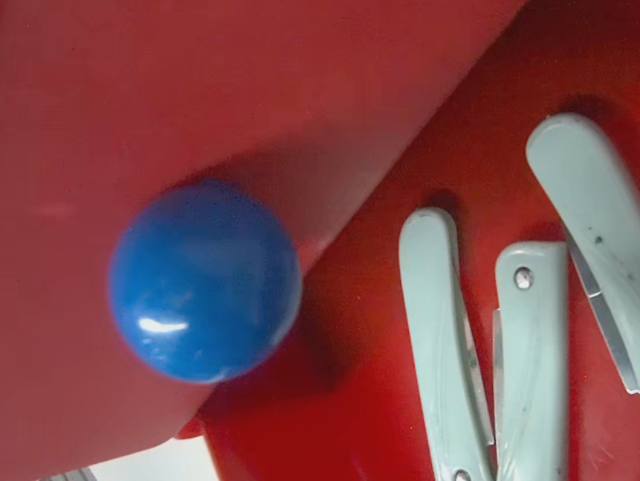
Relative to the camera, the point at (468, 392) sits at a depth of 17.8 cm.
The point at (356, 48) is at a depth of 8.5 cm.
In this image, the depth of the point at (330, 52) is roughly 8.3 cm.
